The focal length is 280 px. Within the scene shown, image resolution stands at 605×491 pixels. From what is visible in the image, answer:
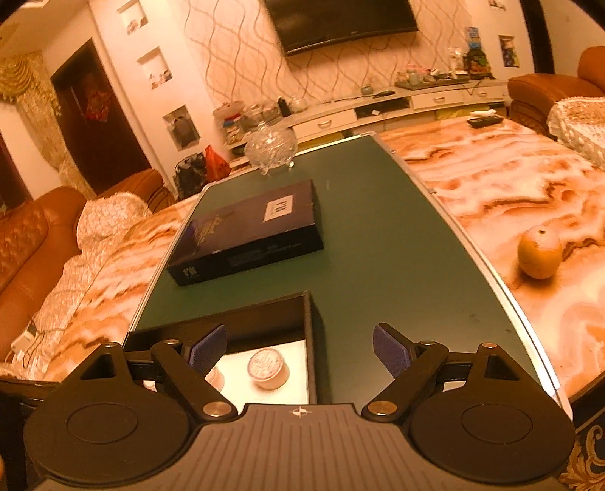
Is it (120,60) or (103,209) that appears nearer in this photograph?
(103,209)

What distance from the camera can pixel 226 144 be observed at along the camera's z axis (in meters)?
1.968

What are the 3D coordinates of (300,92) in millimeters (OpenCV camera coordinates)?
(3, -1369, 2023)

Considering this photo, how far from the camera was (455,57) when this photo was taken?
171.5cm

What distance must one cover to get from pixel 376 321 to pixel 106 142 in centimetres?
309.2

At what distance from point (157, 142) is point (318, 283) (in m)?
2.438

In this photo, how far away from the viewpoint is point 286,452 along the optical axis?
4.3 cm

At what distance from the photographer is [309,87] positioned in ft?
6.575

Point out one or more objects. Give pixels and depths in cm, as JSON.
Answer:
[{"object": "green mat", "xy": [386, 246], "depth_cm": 39.6}]

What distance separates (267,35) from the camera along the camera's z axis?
1.695 m

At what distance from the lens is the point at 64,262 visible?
1.256 metres

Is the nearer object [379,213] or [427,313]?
[427,313]

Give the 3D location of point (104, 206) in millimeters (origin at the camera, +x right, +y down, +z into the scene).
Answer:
(-1154, -312, 1353)

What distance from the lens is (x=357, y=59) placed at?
72.54 inches

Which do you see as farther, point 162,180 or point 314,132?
point 314,132

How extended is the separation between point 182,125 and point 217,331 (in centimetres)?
247.1

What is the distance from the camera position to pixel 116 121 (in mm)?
2084

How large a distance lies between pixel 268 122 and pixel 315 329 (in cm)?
202.9
